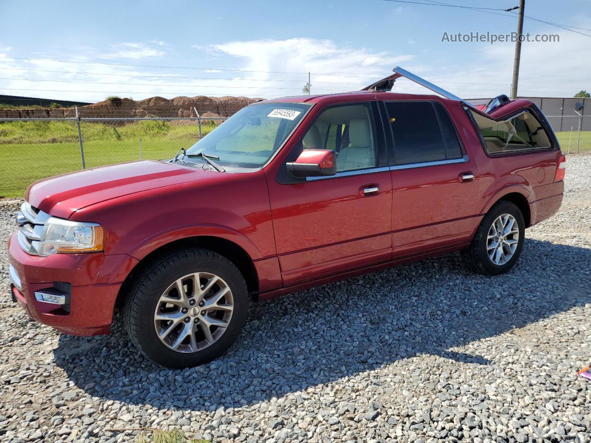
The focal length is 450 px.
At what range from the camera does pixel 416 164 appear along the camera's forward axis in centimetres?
405

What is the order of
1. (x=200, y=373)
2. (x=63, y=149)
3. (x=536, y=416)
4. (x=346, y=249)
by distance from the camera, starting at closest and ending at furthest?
(x=536, y=416) → (x=200, y=373) → (x=346, y=249) → (x=63, y=149)

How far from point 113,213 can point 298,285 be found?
1534 millimetres

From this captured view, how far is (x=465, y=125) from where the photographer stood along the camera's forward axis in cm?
446

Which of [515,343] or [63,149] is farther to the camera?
[63,149]

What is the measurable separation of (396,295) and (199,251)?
2.20 m

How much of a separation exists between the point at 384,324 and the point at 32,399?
2606 millimetres

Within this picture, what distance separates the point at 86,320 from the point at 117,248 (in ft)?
1.68

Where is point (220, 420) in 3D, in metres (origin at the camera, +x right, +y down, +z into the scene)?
(-0.44, 1.16, 2.61)

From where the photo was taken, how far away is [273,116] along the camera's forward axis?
3.92 meters

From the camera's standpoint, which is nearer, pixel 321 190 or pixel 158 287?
pixel 158 287

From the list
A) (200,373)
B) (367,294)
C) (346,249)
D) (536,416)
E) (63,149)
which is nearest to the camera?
(536,416)

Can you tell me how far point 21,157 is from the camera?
65.4 ft

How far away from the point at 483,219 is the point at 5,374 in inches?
171

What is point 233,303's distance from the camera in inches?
127

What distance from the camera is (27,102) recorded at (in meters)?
53.2

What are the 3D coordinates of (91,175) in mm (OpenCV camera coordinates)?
(-1601, -360, 3514)

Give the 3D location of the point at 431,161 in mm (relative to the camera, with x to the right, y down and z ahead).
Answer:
(1266, -555, 4160)

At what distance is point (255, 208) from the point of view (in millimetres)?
3221

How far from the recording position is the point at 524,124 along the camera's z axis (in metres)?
4.97

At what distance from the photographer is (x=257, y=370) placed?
3.13 metres

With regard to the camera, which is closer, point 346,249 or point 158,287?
point 158,287

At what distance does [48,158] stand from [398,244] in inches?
764
